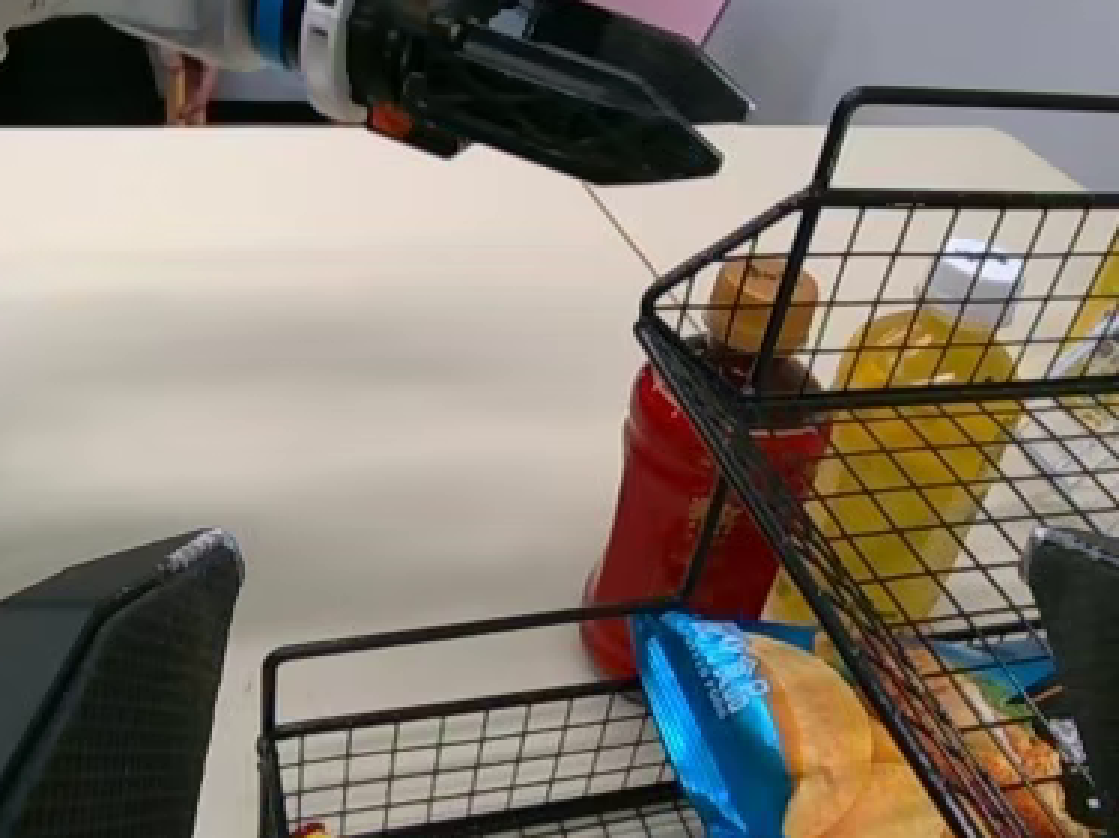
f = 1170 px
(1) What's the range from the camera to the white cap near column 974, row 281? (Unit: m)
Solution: 0.346 m
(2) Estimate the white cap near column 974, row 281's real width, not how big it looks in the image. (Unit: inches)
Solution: 1.0 in
